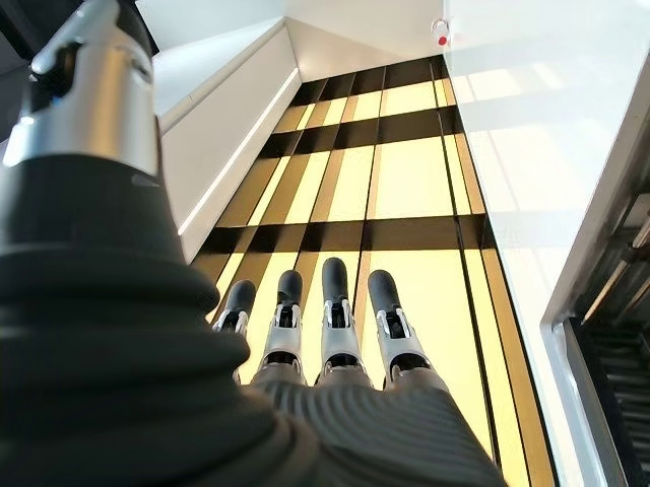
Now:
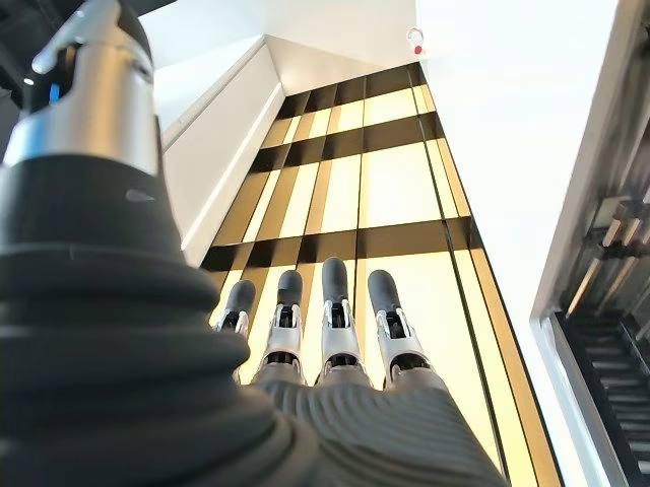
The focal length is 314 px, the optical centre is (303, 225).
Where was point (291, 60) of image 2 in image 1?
[311, 45]
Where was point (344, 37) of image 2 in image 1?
[367, 23]
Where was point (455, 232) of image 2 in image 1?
[467, 229]
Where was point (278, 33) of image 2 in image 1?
[299, 17]
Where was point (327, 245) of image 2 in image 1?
[333, 234]
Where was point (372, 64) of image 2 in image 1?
[393, 54]
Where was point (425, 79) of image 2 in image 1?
[447, 73]
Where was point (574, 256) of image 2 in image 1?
[597, 257]
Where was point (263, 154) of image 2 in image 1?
[274, 139]
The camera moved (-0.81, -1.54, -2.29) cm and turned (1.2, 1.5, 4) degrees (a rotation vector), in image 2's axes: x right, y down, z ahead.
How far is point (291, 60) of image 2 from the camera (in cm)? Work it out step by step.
Same point in image 1: (311, 45)
Lens distortion: small
Without the rotation = (311, 45) rotated by (-1.2, -1.5, -4) degrees = (291, 54)
Parallax in y = 54 - 60 = -6 px, too small to triangulate
Estimated depth ≈ 155.9 cm
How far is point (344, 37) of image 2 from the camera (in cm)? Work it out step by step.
Same point in image 1: (367, 23)
Lens distortion: small
Without the rotation = (367, 23) rotated by (-1.2, -1.5, -4) degrees = (344, 29)
Parallax in y = 29 - 37 = -8 px, too small to triangulate
Estimated depth ≈ 144.5 cm
